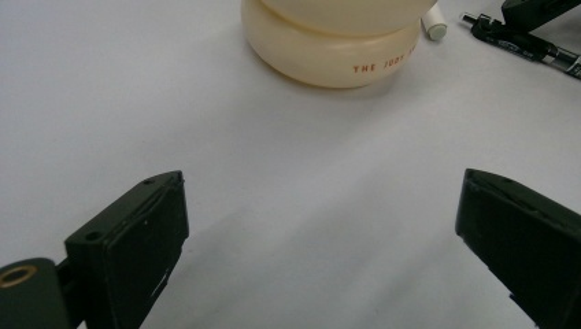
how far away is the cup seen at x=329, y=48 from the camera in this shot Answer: 5.6 inches.
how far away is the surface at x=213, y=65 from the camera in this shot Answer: 6.8 inches.
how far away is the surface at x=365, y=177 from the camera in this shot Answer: 5.5 inches.
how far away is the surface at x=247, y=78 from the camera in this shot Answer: 6.6 inches.
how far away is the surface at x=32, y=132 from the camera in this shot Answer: 5.4 inches.
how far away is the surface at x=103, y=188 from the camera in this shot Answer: 5.0 inches.
